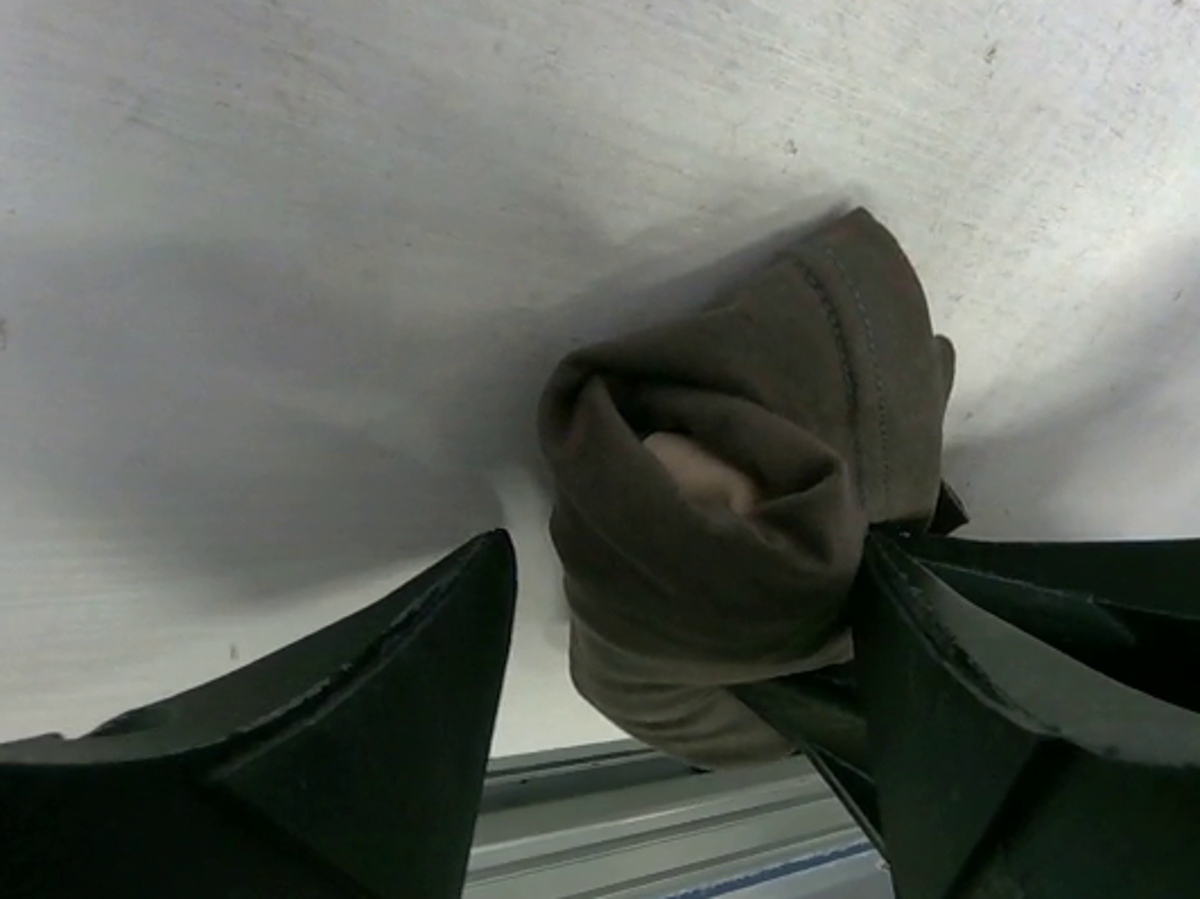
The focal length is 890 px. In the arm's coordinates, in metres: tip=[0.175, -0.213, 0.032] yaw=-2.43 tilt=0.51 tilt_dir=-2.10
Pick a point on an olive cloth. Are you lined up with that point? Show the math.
Olive cloth: pixel (726, 446)
Where the gripper would land: (684, 548)
Offset right in the picture ≈ 0.005 m
Offset up in the picture ≈ 0.024 m
Picture right, in the arm's axes = (cos(yaw), sin(yaw)) = (cos(-2.43), sin(-2.43)) = (-0.757, -0.653)
Picture up, in the arm's axes = (-sin(yaw), cos(yaw)) = (0.653, -0.757)
Move = offset right × picture right + offset up × picture up = 0.005 × (-0.757, -0.653) + 0.024 × (0.653, -0.757) = (0.012, -0.021) m
Goal = tip + move = (0.175, -0.213) + (0.012, -0.021) = (0.187, -0.234) m
Length of the move = √(0.012² + (-0.021)²) = 0.024 m
Lined up (within 0.02 m)? 0.024 ≥ 0.02, so no
